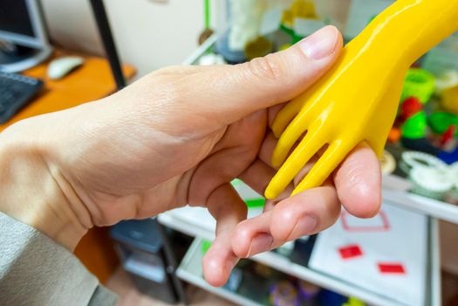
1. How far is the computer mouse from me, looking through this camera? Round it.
1.3 m.
